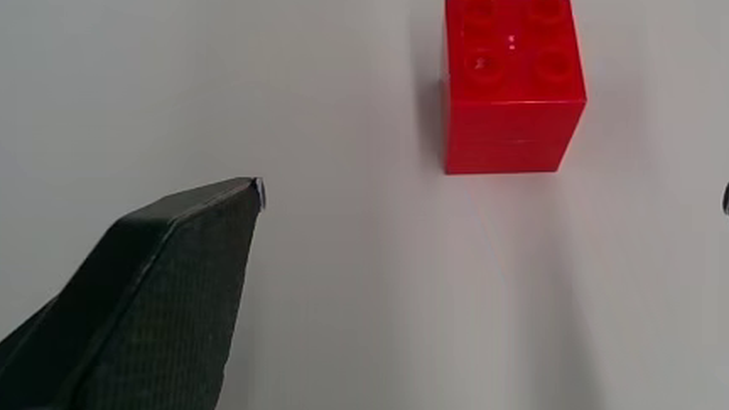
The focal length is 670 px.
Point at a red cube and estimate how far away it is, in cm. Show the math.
Position in the image: (512, 83)
Edge pixels: (446, 83), (584, 83)
Span in the image = 584 - 446 = 138 px
True span ≈ 3.0 cm
Depth = focal length × true span / span in the image = 670 × 3.0 / 138 = 14.6 cm
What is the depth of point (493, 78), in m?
0.144
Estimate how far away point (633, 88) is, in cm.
19.1
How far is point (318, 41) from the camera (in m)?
0.194
